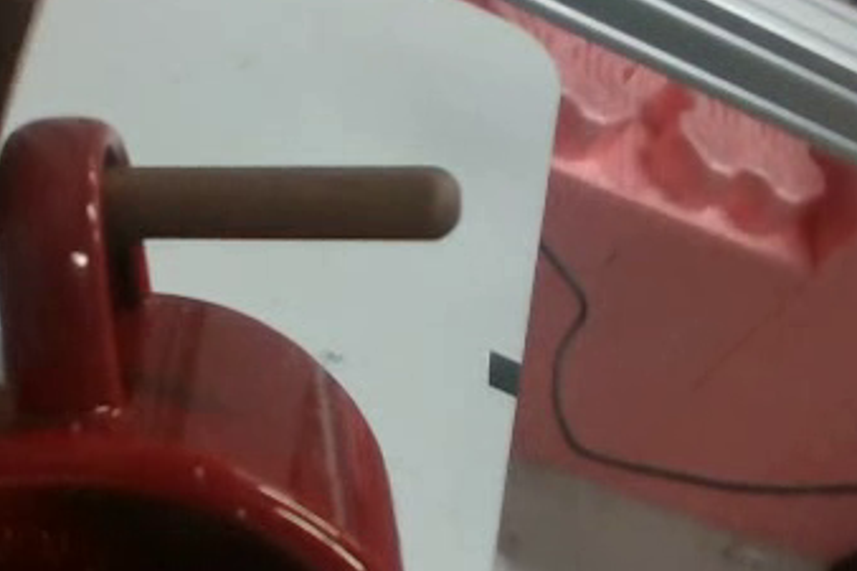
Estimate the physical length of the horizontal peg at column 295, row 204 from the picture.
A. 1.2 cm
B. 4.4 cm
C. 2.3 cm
B
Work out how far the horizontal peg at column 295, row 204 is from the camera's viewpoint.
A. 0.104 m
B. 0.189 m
B
